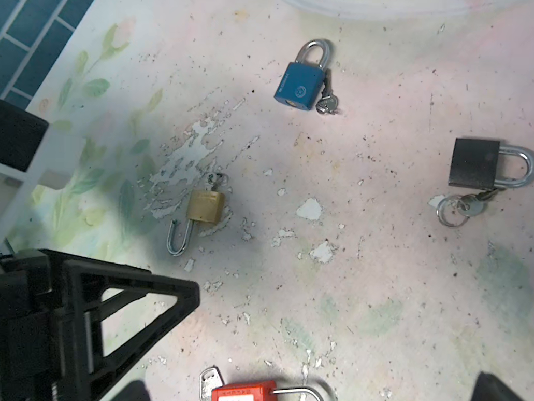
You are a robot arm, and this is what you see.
Euclidean distance to the gripper's fingertips: which is smaller, that of the black padlock near 474,171 or that of the blue padlock near 299,84? Name the object.
the black padlock
I need the key near 208,381 at the blue padlock near 299,84. Do I move it left or right in the picture?
right
As seen in the frame, should the blue padlock near 299,84 be carried up or down to reach the key near 208,381?
down
